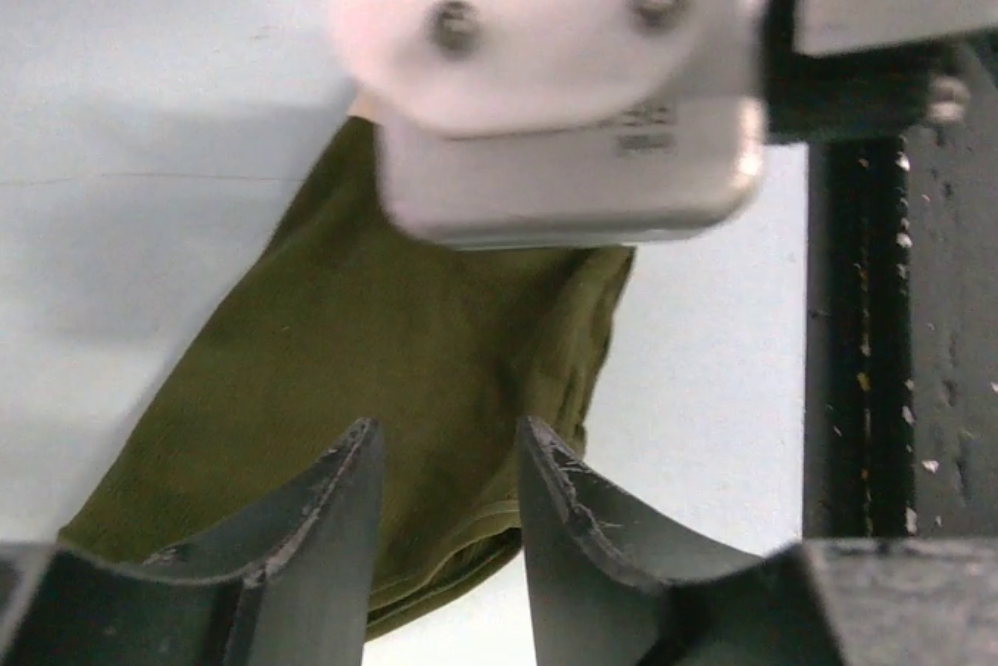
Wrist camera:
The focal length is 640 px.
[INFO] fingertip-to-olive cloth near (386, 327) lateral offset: left by 2.3 cm
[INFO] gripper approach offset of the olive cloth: 7.8 cm
